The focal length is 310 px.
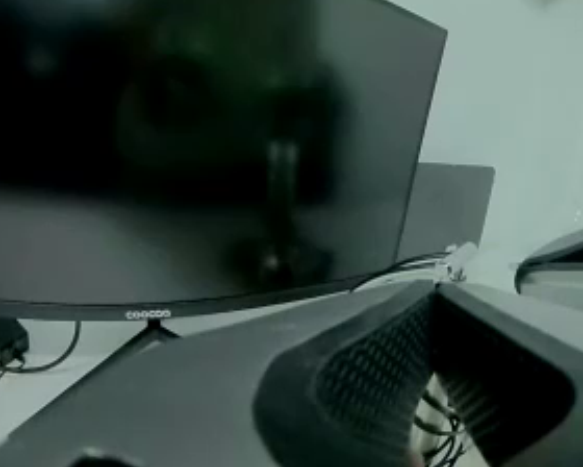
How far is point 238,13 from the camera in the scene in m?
0.239

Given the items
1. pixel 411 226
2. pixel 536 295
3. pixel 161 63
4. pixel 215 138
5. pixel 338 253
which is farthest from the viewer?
pixel 411 226

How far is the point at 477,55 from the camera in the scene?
56.0 centimetres

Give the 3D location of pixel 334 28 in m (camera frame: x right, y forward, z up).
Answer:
(0.028, 0.266, 0.195)

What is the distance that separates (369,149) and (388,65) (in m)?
0.099

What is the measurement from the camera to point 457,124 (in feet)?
2.005

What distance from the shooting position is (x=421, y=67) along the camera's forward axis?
315 mm

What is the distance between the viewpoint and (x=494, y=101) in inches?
24.59

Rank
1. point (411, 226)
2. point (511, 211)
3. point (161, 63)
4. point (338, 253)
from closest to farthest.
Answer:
1. point (161, 63)
2. point (338, 253)
3. point (411, 226)
4. point (511, 211)

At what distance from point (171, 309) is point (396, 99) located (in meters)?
0.330

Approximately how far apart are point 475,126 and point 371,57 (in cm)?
49.4

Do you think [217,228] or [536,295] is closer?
[536,295]

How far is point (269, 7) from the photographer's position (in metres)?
0.242

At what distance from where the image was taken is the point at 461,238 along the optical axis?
2.203 ft

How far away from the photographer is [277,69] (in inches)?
10.75

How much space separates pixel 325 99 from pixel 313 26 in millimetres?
73

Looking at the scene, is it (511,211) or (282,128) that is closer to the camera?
(282,128)

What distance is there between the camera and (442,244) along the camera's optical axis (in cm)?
65.2

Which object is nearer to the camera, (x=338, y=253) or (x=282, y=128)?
(x=282, y=128)

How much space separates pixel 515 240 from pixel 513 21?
66.6cm

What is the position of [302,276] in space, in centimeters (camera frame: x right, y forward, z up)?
(1.2, 39.3, -5.0)

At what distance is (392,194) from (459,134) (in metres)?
0.385

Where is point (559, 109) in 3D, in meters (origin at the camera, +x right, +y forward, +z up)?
(0.758, 0.633, 0.331)
